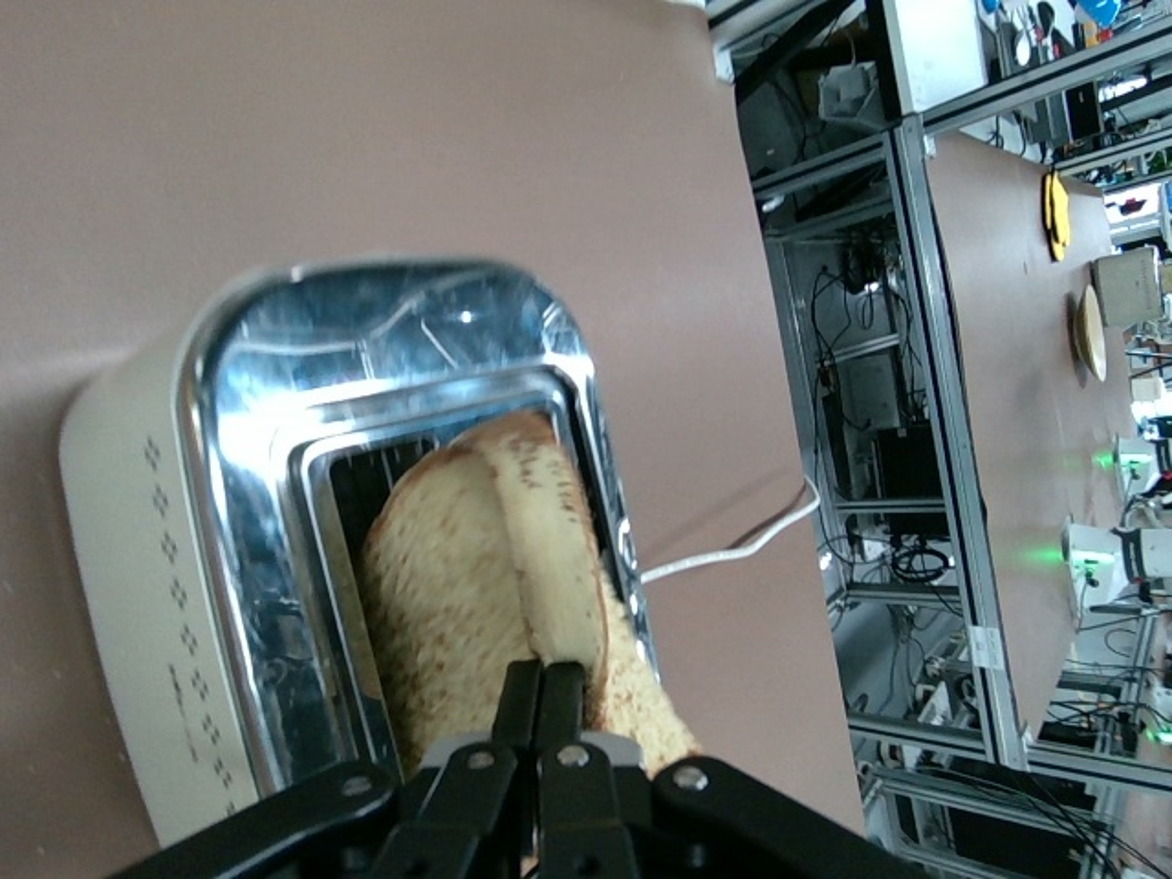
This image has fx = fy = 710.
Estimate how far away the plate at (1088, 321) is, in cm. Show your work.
Physical span: about 23.7 cm
Edge pixels: (1085, 290), (1093, 374)
Span in the image = sqrt((1093 - 1085)^2 + (374 - 290)^2) = 84 px
Depth = focal length * physical span / span in the image = 710 * 23.7 / 84 = 200.3 cm
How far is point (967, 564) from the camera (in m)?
1.26
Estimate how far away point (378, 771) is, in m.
0.11
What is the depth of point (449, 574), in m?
0.18
